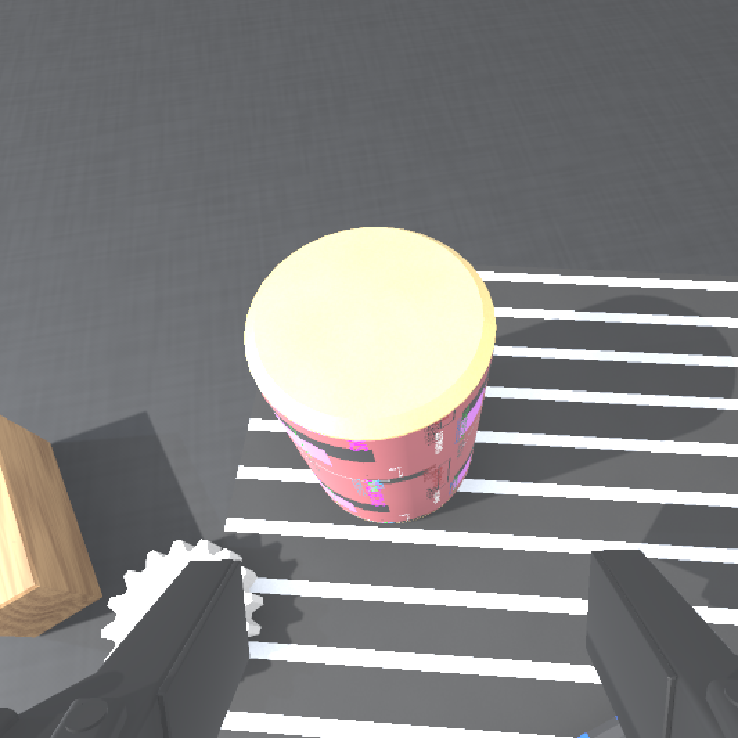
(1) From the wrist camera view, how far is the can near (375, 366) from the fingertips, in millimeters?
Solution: 62 mm
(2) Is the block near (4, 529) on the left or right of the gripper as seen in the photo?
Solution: Left
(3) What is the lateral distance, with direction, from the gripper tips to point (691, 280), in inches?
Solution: 6.1 in right
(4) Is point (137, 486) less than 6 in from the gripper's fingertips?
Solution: Nope
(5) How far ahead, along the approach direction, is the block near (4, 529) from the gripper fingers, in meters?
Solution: 0.084 m
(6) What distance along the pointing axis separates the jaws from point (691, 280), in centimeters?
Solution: 19.8 cm
